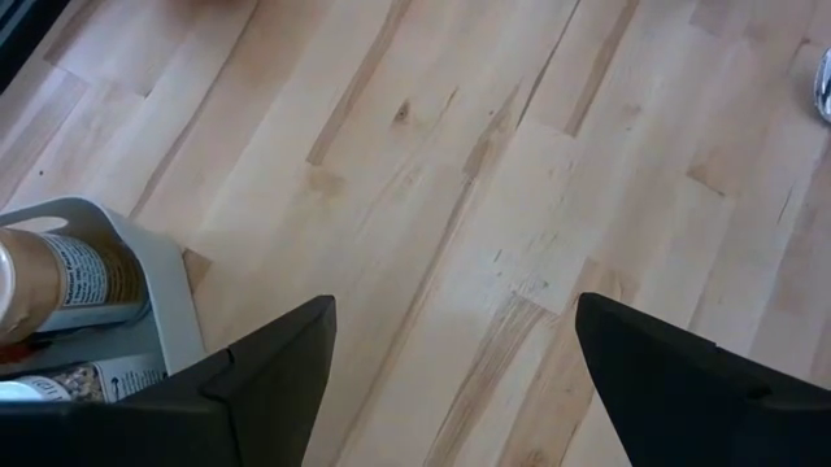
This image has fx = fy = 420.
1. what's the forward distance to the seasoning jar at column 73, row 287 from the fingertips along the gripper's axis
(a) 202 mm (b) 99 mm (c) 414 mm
b
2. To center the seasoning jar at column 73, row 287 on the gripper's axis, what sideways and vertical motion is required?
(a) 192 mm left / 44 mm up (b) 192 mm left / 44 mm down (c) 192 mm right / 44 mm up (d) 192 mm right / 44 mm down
b
